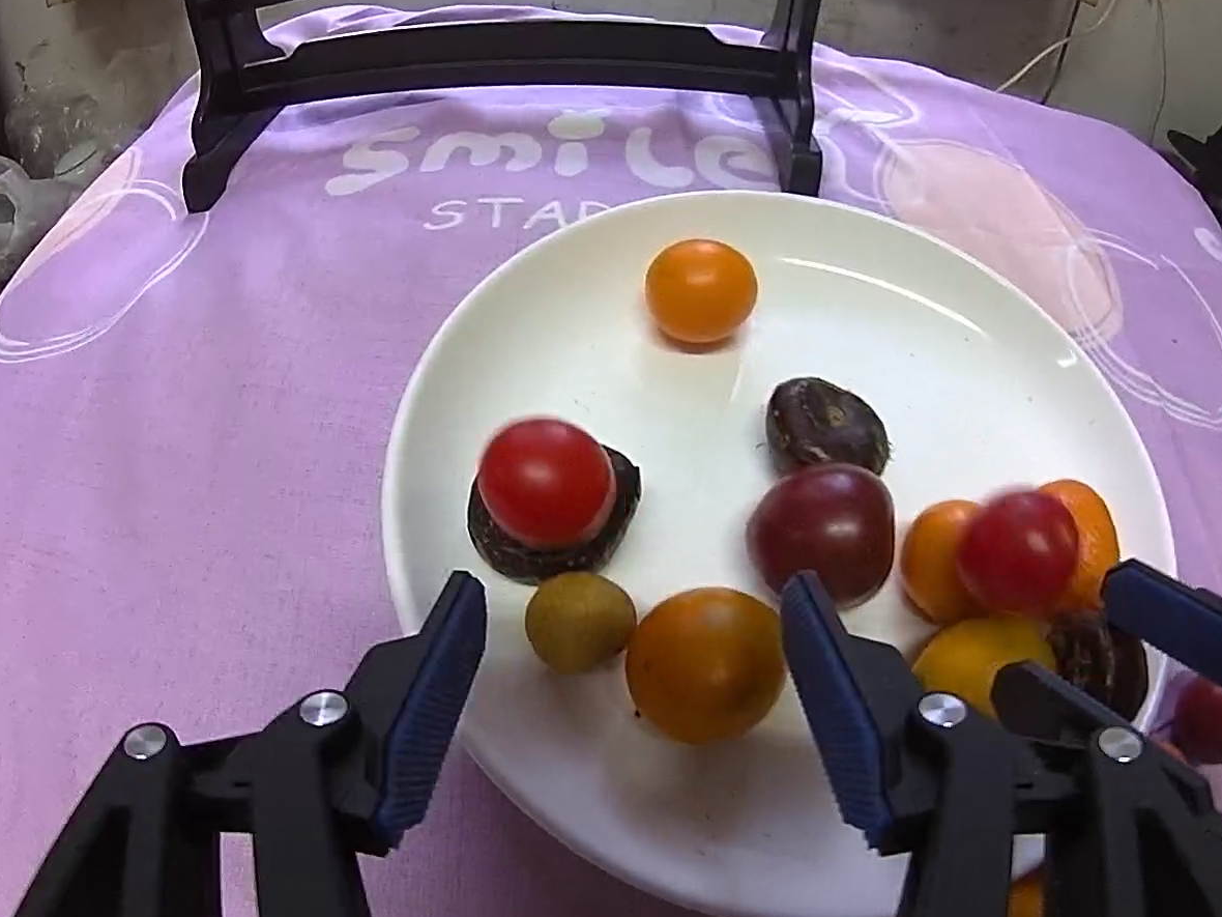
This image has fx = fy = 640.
**Does the yellow-green fruit at column 580, row 618 fit in 6 cm of space side to side? Write 1 for yes and 0 for no.**
1

**Measure the straight-line distance from the yellow-green fruit at column 580, row 618 to the white plate at column 983, row 394. [cm] No need to be exact.**
18

**what depth is the white plate at column 983, row 394 at
[cm] No need to be exact.**
23

**How far does the yellow-green fruit at column 580, row 618 lie from the point of view of this shot in cm? No need to be exact.**
14

